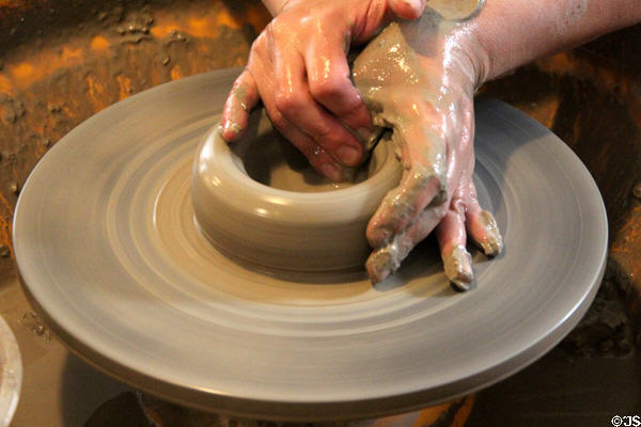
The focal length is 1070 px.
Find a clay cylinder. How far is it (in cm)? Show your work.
Pixel: (287, 207)
Edge pixels: (191, 182), (366, 220)
Size in pixels = √((366 - 191)² + (220 - 182)²) = 179 px
Actual size ≈ 10.5 cm
Distance = focal length · actual size / size in pixels = 1070 · 10.5 / 179 = 62.8 cm
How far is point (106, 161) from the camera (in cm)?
72.4
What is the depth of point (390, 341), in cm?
58.9
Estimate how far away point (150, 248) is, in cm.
65.6
